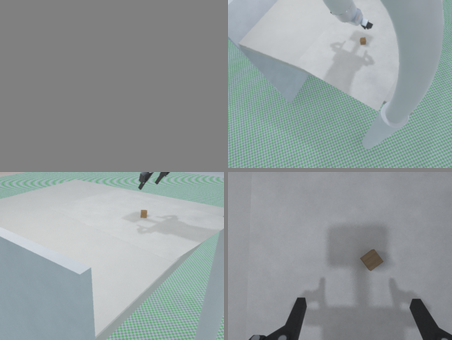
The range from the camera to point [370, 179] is 0.234 m.
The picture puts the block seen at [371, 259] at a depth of 0.212 m.
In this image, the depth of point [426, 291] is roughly 0.231 m.
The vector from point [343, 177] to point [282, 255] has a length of 0.148 m.
